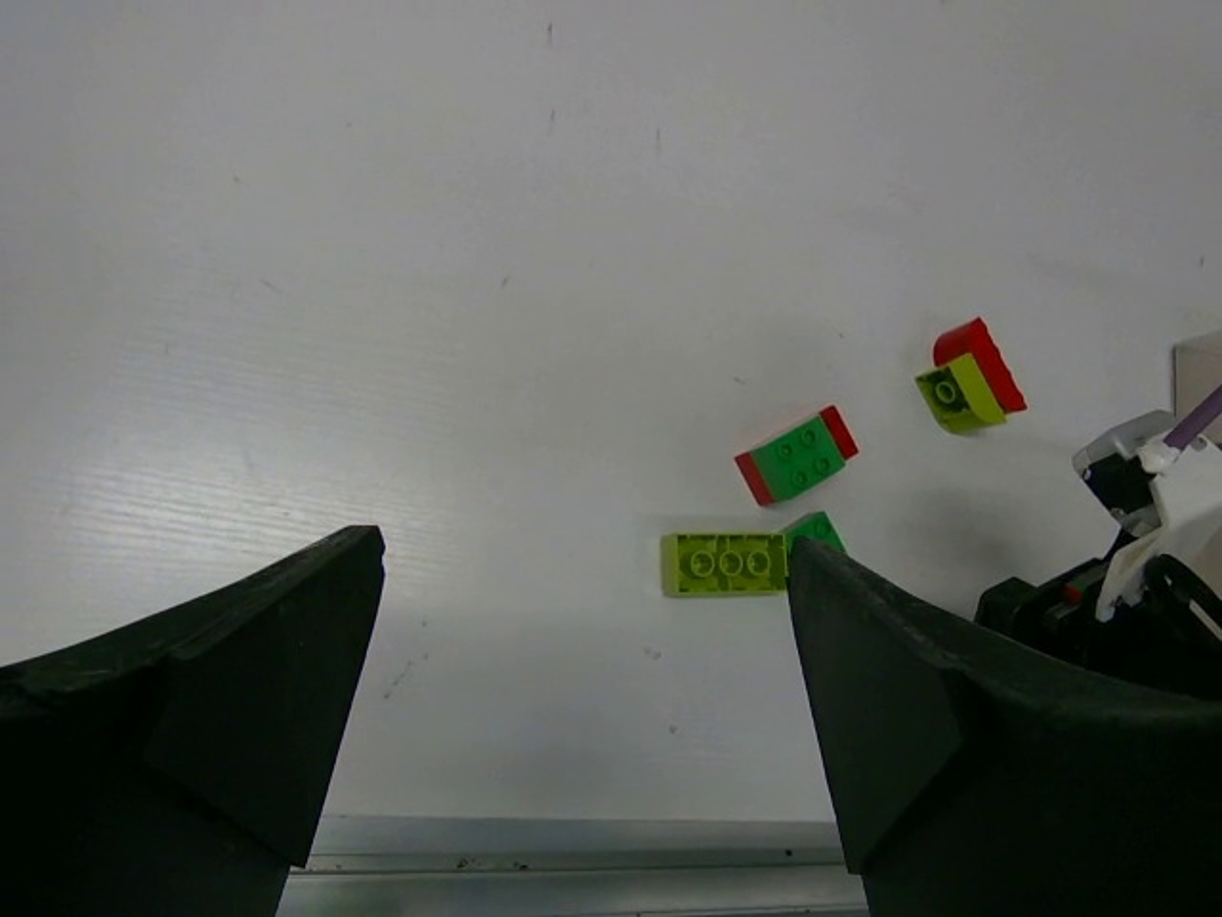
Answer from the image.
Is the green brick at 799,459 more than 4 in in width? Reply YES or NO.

NO.

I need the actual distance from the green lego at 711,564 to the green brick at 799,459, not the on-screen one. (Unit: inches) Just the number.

2.8

